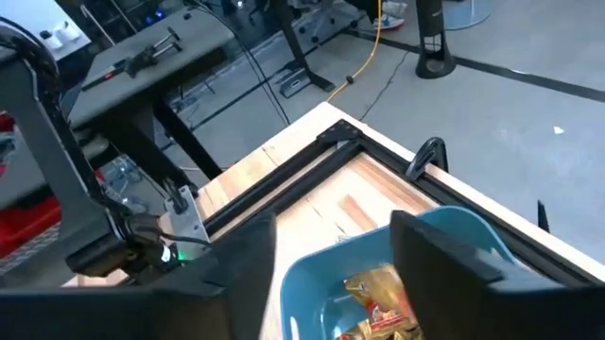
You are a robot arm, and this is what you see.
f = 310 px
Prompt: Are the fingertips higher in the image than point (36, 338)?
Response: Yes.

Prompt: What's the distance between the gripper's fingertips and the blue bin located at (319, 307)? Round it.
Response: My estimate: 27 cm.

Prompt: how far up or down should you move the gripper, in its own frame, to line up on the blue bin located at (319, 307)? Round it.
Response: Go 21 cm down.

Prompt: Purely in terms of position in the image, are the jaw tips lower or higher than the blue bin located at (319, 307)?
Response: In the image, the jaw tips appear higher than the blue bin located at (319, 307).

